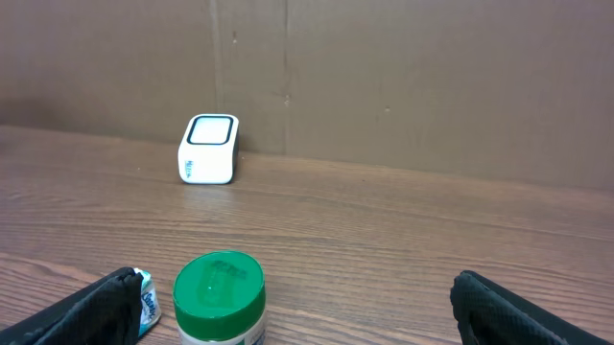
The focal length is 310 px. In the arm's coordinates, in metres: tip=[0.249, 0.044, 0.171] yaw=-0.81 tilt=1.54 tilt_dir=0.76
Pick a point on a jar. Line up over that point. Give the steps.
Jar: pixel (218, 291)
Going straight down, the gripper lands: below the picture
Offset right in the picture ≈ -0.057 m
Offset up in the picture ≈ 0.084 m
Picture right, in the arm's axes = (cos(yaw), sin(yaw)) = (cos(-0.81), sin(-0.81)) = (0.689, -0.724)
Picture up, in the arm's axes = (-sin(yaw), cos(yaw)) = (0.724, 0.689)
Move = offset right × picture right + offset up × picture up = -0.057 × (0.689, -0.724) + 0.084 × (0.724, 0.689) = (0.022, 0.099) m
Goal = tip + move = (0.249, 0.044) + (0.022, 0.099) = (0.271, 0.143) m
Length of the move = √(0.022² + 0.099²) = 0.101 m
Lined up already (within 0.02 m)? 0.101 ≥ 0.02, so no
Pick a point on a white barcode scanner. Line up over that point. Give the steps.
White barcode scanner: pixel (207, 152)
Going straight down, the gripper lands: below the picture
Offset right in the picture ≈ -0.157 m
Offset up in the picture ≈ 0.398 m
Picture right, in the arm's axes = (cos(yaw), sin(yaw)) = (cos(-0.81), sin(-0.81)) = (0.689, -0.724)
Picture up, in the arm's axes = (-sin(yaw), cos(yaw)) = (0.724, 0.689)
Move = offset right × picture right + offset up × picture up = -0.157 × (0.689, -0.724) + 0.398 × (0.724, 0.689) = (0.180, 0.388) m
Goal = tip + move = (0.249, 0.044) + (0.180, 0.388) = (0.429, 0.432) m
Length of the move = √(0.180² + 0.388²) = 0.428 m
Lined up already (within 0.02 m)? 0.428 ≥ 0.02, so no
